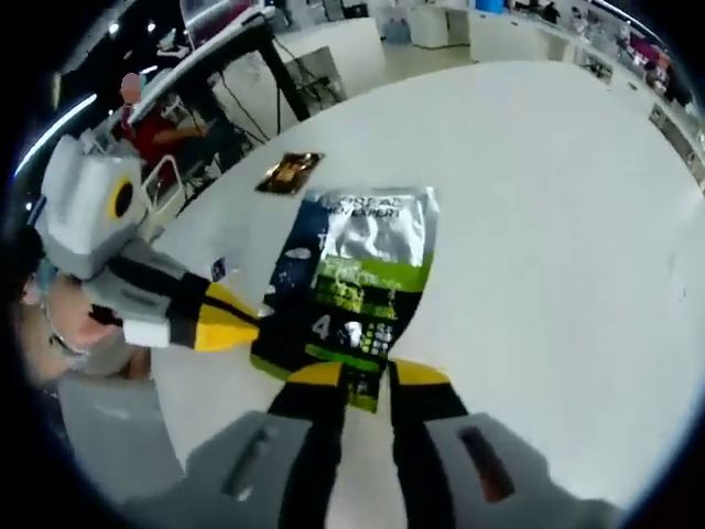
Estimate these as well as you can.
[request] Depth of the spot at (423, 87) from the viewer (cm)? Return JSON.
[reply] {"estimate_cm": 25.1}
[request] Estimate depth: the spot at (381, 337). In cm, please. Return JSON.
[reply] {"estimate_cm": 13.8}
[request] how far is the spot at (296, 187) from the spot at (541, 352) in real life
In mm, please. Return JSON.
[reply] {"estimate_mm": 246}
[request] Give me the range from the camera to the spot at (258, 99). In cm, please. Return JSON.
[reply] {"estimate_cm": 115.1}
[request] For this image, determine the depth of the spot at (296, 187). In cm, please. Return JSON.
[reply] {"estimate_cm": 21.4}
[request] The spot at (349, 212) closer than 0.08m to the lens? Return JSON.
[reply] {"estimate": false}
